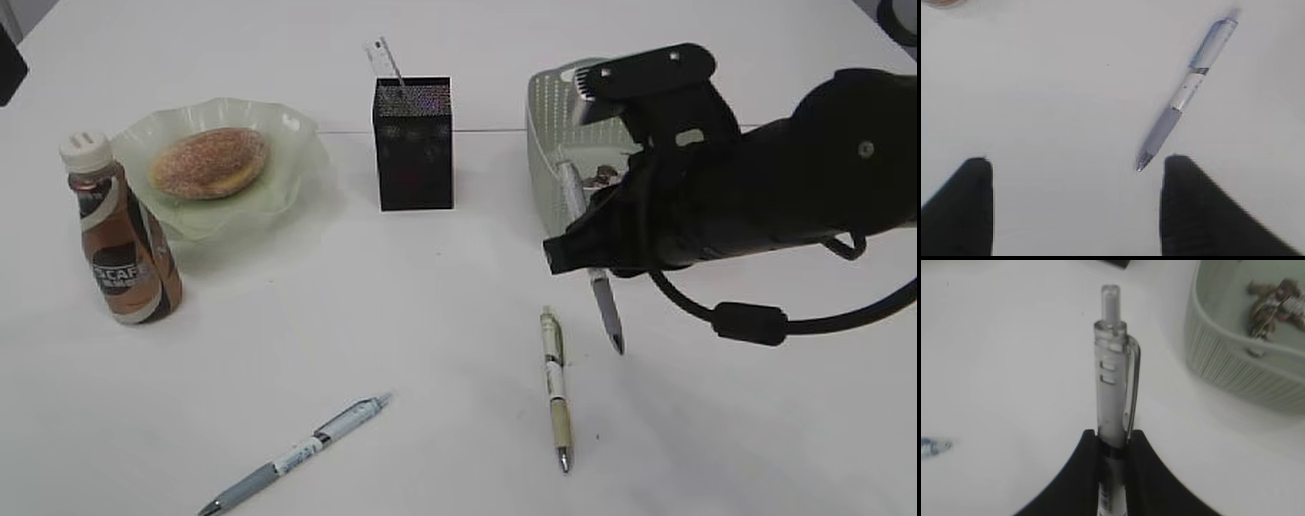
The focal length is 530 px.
Question: In order to align with the blue-grey pen seen at (1190, 89), should the arm translate left or right?
A. right
B. left
Answer: A

Question: Looking down the gripper's axis, how far ahead of the tips is the blue-grey pen seen at (1190, 89)?
A. 10.6 inches
B. 5.7 inches
C. 3.0 inches
D. 1.6 inches
Answer: A

